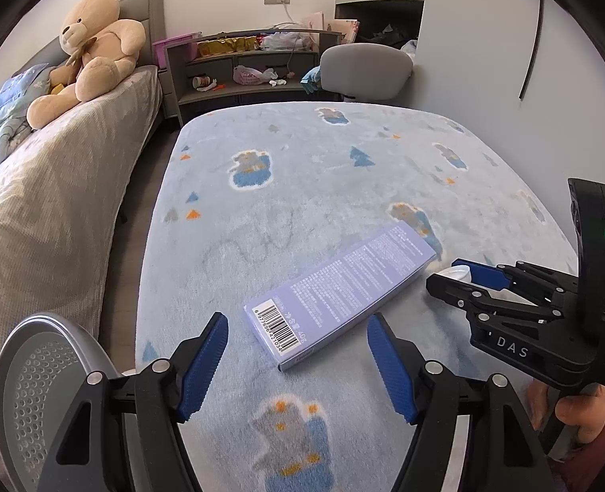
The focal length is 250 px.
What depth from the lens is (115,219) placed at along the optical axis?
2.191ft

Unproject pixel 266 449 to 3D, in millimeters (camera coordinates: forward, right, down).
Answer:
(115, -23, 128)

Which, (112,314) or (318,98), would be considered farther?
(318,98)

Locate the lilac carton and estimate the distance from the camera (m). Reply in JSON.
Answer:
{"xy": [341, 293], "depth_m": 0.155}

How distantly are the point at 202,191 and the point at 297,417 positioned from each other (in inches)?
9.53

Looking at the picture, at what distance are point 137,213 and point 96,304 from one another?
0.466m

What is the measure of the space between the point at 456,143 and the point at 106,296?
106.6cm

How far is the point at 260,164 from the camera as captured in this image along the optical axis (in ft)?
0.972

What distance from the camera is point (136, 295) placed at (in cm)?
62.8

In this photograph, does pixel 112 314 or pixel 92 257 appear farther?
pixel 112 314

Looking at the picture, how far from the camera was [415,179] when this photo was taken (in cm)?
30.1

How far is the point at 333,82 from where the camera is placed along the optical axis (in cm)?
73.2

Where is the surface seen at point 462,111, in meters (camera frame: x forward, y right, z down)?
(0.554, 0.494, -0.426)

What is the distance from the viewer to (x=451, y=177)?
1.048 ft

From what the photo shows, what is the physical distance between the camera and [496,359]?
5.98 inches

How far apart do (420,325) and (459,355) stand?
0.151 ft

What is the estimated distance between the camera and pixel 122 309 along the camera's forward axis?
59.4 centimetres

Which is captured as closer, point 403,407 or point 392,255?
point 403,407
